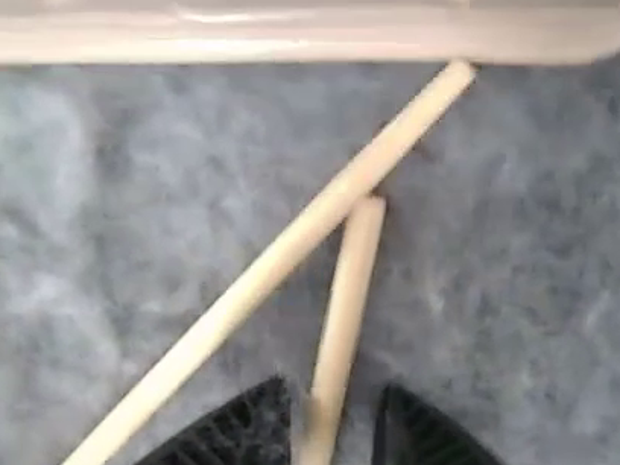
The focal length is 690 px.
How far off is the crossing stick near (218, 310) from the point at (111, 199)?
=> Roughly 2.8 cm
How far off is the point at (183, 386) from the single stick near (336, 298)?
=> Roughly 3.6 cm
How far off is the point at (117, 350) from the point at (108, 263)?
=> Roughly 1.7 cm
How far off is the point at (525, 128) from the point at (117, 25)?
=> Roughly 6.8 cm
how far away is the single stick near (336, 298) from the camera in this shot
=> Roughly 12.1 cm
